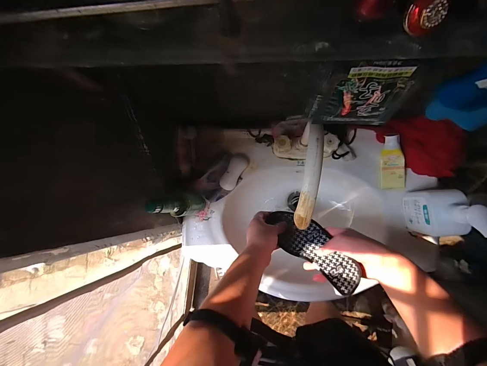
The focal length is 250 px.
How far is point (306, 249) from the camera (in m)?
0.496
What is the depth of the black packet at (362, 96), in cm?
25.5
